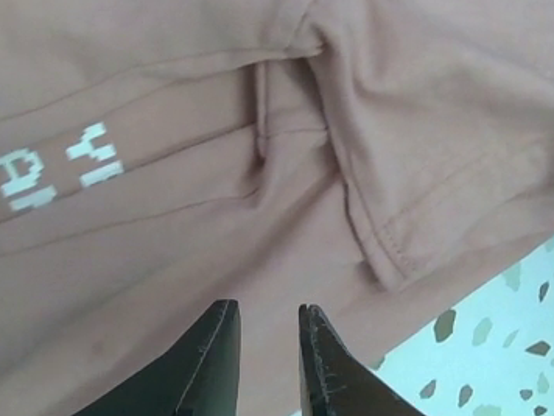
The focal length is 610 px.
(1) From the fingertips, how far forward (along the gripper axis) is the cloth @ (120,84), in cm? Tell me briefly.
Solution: The gripper's remaining advance to be level with the cloth @ (120,84) is 6.9 cm.
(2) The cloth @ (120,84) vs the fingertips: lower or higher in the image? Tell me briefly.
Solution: The cloth @ (120,84) is higher in the image.
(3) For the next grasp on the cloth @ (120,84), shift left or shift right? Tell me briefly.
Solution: Compared with the jaws, the cloth @ (120,84) is off to the left.
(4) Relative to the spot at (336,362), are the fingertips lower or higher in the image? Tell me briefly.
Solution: In the image, the fingertips appear higher than the spot at (336,362).
